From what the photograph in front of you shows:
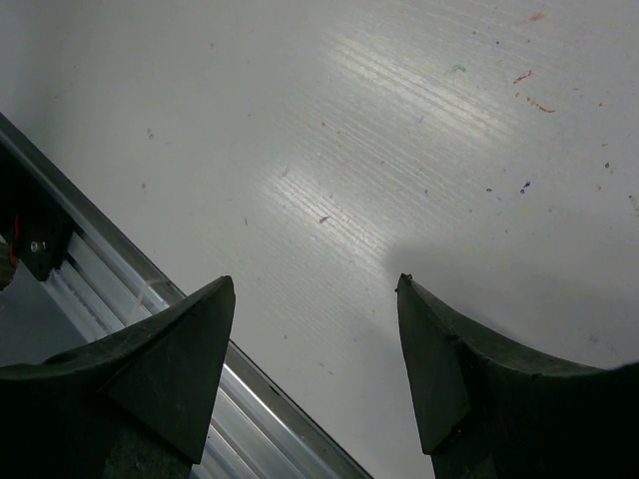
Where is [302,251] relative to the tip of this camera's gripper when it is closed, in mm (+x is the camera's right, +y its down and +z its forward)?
(-10, -10, 93)

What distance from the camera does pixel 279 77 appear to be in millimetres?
245

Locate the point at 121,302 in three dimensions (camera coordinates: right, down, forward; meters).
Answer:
(-0.169, 0.054, 0.320)

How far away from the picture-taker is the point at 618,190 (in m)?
0.168

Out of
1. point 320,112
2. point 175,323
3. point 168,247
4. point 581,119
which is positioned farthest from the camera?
point 168,247

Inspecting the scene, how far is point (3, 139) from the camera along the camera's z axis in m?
0.392

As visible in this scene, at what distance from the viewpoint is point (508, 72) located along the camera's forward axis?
0.186 metres

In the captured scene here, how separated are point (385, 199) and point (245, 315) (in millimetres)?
124

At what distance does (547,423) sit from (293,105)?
223 millimetres

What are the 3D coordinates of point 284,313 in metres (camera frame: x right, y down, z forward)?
(-0.028, 0.049, 0.250)

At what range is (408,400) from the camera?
0.215 m

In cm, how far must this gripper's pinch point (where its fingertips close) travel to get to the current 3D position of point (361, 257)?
7.9

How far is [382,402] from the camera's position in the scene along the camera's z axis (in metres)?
0.222

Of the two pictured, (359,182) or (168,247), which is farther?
(168,247)

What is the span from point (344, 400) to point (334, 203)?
117mm

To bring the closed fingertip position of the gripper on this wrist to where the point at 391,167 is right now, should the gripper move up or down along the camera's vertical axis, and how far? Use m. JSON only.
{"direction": "up", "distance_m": 0.057}

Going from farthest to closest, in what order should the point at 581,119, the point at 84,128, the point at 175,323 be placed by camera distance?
the point at 84,128, the point at 581,119, the point at 175,323

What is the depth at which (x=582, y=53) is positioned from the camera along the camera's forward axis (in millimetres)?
172

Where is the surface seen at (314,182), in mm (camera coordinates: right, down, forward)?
(-8, -33, 236)

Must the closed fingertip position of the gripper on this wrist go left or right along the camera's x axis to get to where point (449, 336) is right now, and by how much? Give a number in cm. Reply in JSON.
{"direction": "right", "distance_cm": 3.3}

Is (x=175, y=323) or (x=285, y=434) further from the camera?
(x=285, y=434)

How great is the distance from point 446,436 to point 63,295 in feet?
1.241

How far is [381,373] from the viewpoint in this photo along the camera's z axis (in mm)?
221

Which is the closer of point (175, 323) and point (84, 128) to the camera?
point (175, 323)

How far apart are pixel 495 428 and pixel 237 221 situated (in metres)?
0.225

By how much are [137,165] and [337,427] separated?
243 millimetres

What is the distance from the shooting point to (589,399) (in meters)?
0.043
